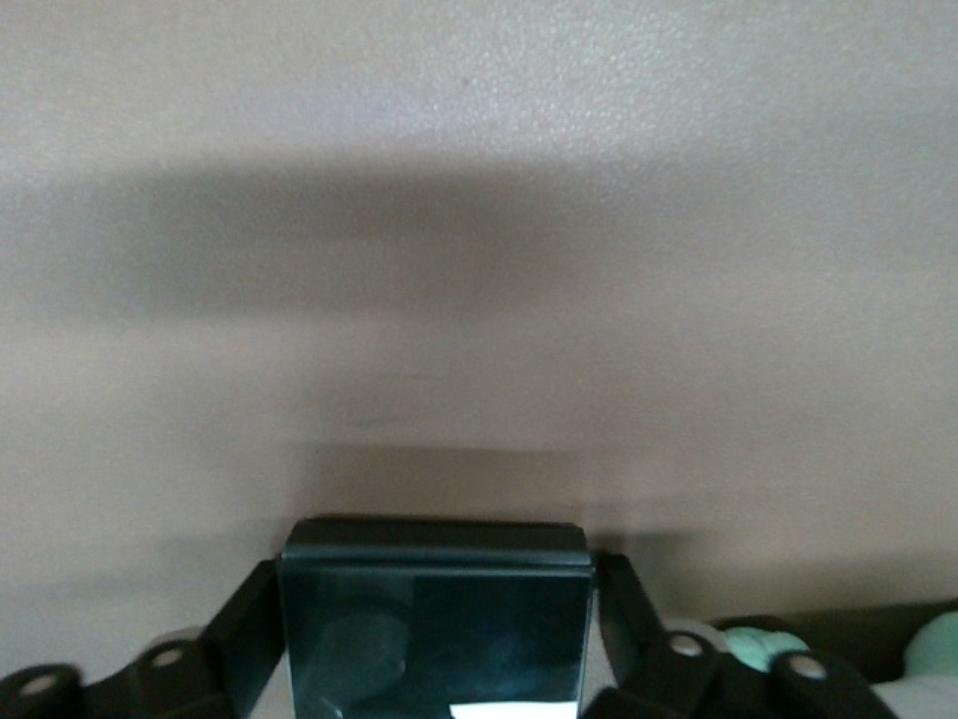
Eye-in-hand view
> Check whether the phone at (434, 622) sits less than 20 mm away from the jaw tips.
no
